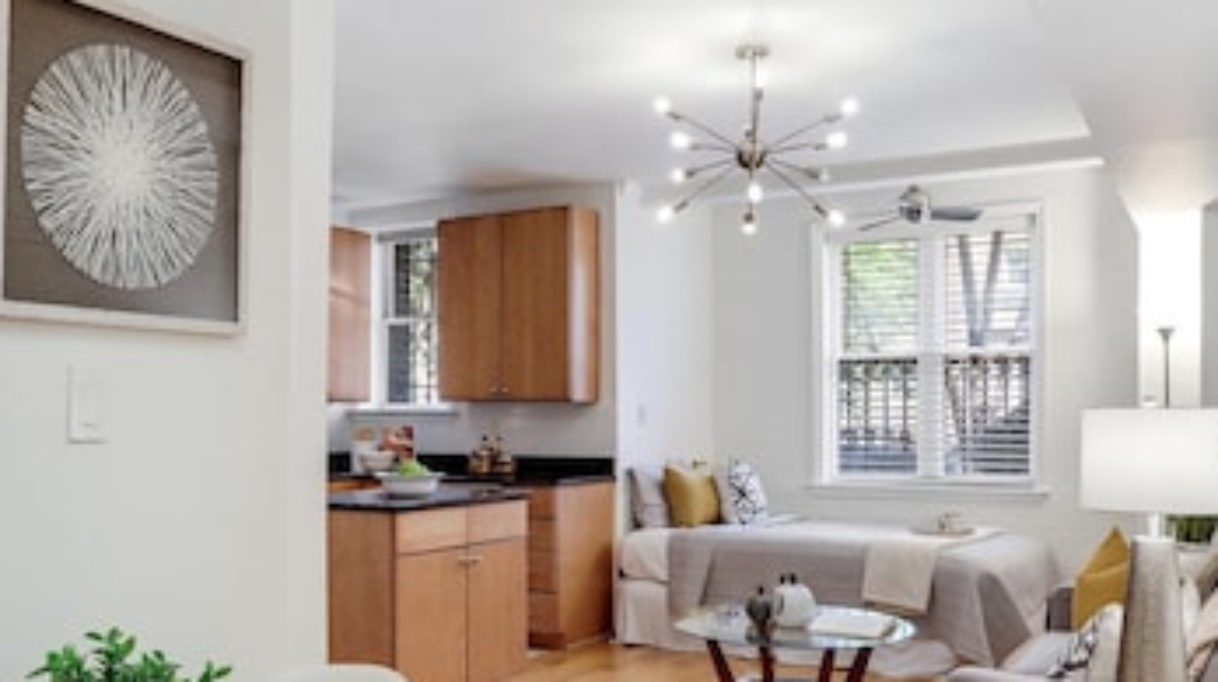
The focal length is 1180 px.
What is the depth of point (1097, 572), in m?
3.973
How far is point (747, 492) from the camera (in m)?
6.688
